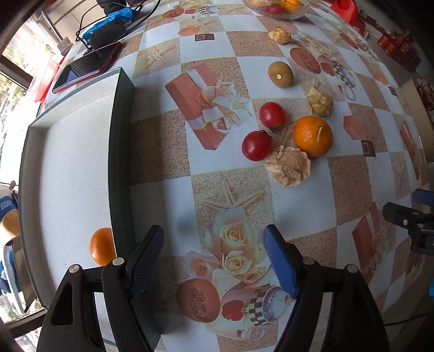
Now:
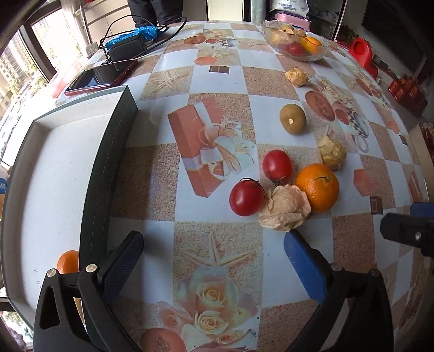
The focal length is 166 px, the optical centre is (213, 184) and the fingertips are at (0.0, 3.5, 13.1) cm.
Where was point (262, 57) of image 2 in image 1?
[244, 20]
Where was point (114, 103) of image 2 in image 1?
[111, 85]
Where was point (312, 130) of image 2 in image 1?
[299, 83]
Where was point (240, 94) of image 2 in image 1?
[228, 57]
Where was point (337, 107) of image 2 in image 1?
[322, 60]
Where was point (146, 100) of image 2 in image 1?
[140, 76]
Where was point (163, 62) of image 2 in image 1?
[146, 39]
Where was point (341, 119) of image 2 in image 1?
[327, 72]
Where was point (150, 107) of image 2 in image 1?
[146, 82]
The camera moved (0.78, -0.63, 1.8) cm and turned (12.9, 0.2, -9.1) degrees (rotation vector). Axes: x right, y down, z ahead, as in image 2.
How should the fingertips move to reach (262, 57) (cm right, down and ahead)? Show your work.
Same point in image 1: (244, 20)
Lens distortion: too large to triangulate
Estimated depth ~ 19.1 cm
Right of the camera ~ 7.5 cm
Down from the camera ~ -19.4 cm
From the fingertips = (right, down, depth) - fingertips = (7.5, -19.4, 19.1) - (0.0, 3.5, 13.1) = (7.5, -22.9, 6.0) cm
Would the fingertips close on that exact spot? no
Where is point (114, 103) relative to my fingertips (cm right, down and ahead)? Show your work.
Same point in image 1: (111, 85)
Lens distortion: large, but it has little effect on this depth
Corrected for the turn = (111, 85) rotated by (-12.9, -0.2, 9.1) degrees = (133, 117)
Parallax in x = 133 - 114 = 19 px
Pixels from centre = 133 - 213 = -80 px
Depth = (focal length * move right - pixels from centre * move ahead) / parallax = (166 * 0.78 - (-80) * 1.8) / 19 = (129.48 - (-144)) / 19 = 273.48 / 19 = 14.4 cm
Right of the camera ~ -10.9 cm
Down from the camera ~ -9.0 cm
From the fingertips = (right, down, depth) - fingertips = (-10.9, -9.0, 14.4) - (0.0, 3.5, 13.1) = (-10.9, -12.5, 1.3) cm
Would the fingertips close on that exact spot? no
